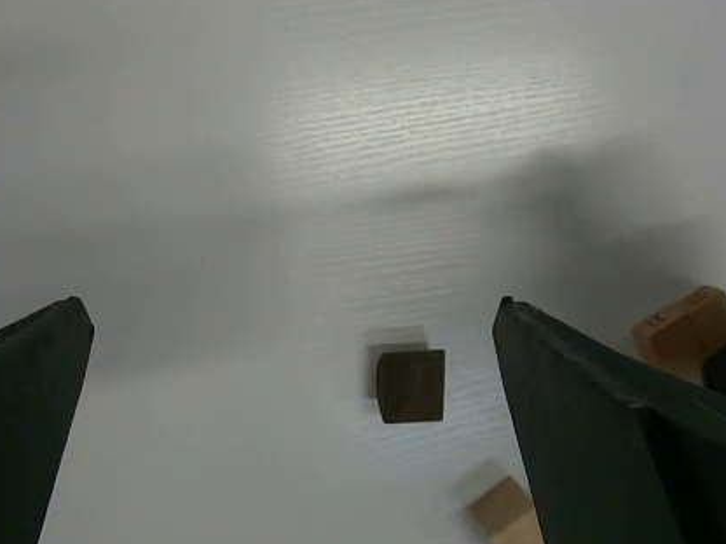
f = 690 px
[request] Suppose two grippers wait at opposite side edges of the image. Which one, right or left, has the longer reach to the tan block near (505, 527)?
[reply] left
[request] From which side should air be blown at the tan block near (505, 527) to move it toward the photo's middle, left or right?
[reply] right
